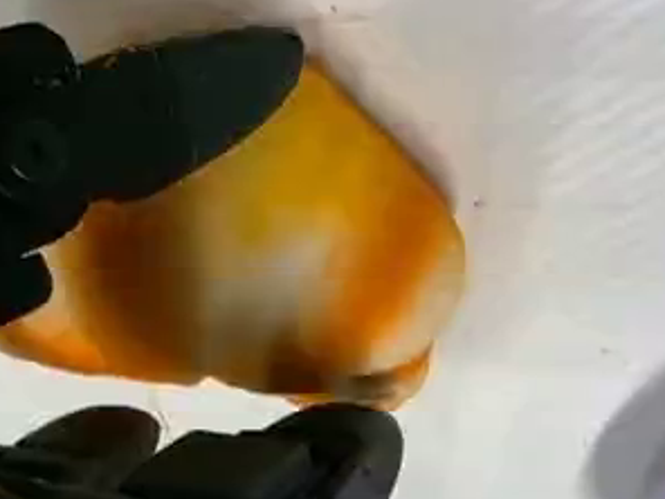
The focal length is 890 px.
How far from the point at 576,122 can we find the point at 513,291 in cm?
4.5

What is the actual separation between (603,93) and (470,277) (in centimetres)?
5.1

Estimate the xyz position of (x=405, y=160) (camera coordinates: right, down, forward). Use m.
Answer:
(0.013, -0.016, 0.164)

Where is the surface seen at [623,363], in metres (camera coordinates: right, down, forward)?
(0.064, 0.026, 0.203)

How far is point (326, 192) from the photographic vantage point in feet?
0.506

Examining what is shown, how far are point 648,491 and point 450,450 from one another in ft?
0.171

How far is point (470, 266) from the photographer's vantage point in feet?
0.614

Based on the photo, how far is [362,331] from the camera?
0.162 m

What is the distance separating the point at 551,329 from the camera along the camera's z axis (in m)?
0.198

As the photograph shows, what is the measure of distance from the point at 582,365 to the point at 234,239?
0.096m

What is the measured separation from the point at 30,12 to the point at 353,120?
2.35 inches

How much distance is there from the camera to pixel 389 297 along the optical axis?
16.2cm

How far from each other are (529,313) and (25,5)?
118 millimetres

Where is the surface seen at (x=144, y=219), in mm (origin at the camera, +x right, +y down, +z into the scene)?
(-32, -5, 149)

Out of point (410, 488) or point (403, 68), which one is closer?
point (403, 68)

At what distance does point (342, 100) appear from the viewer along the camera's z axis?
15.6cm

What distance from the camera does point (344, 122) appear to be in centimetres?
15.5

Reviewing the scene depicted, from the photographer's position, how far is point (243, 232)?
0.498 feet

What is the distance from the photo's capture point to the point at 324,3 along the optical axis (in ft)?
0.481
